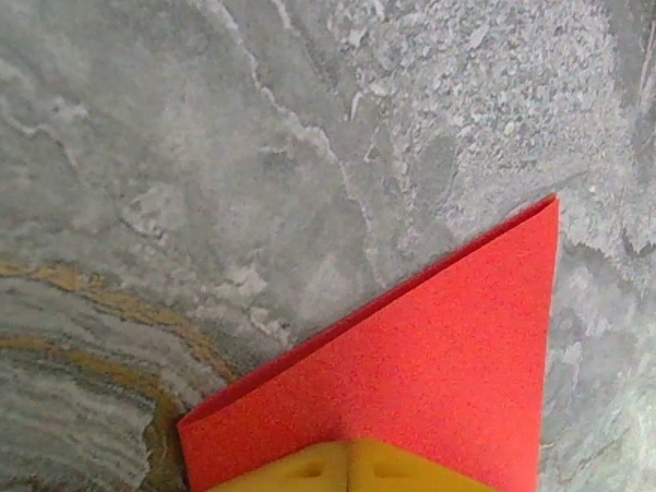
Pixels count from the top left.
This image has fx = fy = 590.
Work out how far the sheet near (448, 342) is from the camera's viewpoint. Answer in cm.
10.9 centimetres

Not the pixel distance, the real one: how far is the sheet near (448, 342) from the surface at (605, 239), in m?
0.078 metres

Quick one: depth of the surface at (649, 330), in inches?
8.4 inches

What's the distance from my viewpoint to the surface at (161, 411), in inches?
2.7 inches

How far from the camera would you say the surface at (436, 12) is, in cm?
8.8 centimetres

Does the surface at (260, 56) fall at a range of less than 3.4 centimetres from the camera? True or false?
False

